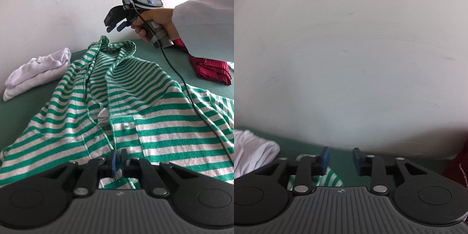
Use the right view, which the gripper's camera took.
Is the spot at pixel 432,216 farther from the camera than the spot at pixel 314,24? No.
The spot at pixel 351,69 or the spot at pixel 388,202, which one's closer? spot at pixel 388,202
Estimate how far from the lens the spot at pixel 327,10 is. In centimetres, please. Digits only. 15.6
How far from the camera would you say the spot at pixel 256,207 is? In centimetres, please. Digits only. 3.3
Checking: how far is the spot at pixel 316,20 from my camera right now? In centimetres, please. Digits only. 16.6
